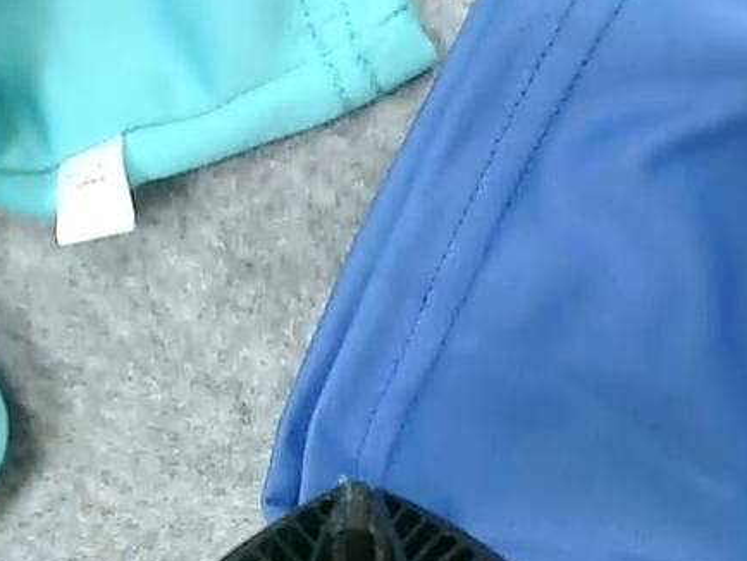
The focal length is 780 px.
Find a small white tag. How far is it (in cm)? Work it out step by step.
Position in the image: (97, 210)
Edge pixels: (57, 196), (128, 185)
Size in the image = √((128 - 57)² + (196 - 185)²) = 72 px
Physical size ≈ 1.4 cm
Depth = focal length · physical size / size in the image = 780 · 1.4 / 72 = 15.2 cm
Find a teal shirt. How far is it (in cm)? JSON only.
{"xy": [9, 69], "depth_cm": 14.3}
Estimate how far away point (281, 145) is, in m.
0.15
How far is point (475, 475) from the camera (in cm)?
15.8
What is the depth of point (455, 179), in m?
0.14
